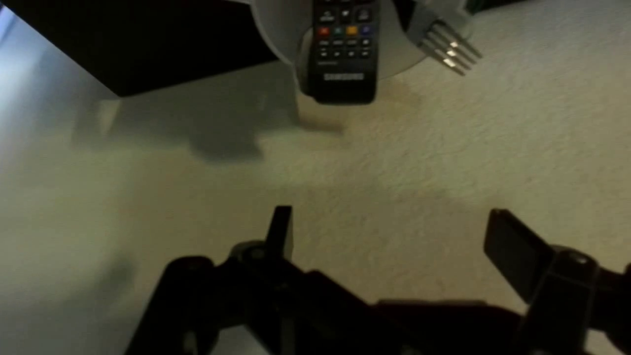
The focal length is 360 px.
The distance from the camera to the surface at 19,222 minus the distance to the jug at 278,29 comes out to 20.0 cm.
Depth-wise, of the surface at 163,126 and the surface at 161,254, the nearer is the surface at 161,254.
The vector from the surface at 163,126 to the jug at 278,29 has a length of 24.7 cm.
The surface at 54,319 has a depth from the camera of 35.5 cm.
Looking through the camera, the surface at 335,116 is about 34.8 cm away.
